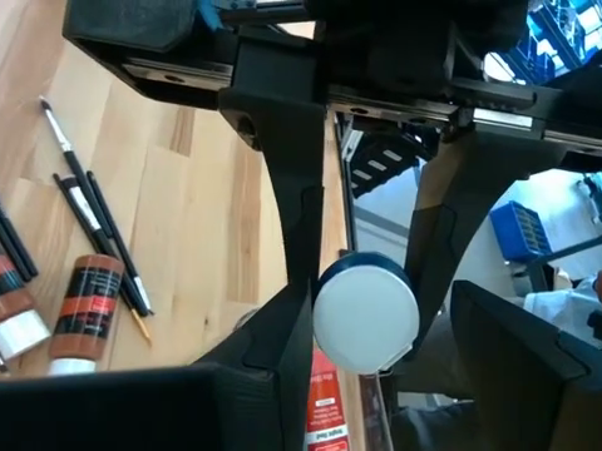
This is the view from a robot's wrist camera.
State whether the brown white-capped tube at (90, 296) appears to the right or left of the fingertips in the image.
left
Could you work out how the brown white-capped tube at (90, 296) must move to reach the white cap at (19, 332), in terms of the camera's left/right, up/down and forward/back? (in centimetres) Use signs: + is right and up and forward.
(-2.5, -1.8, -3.3)
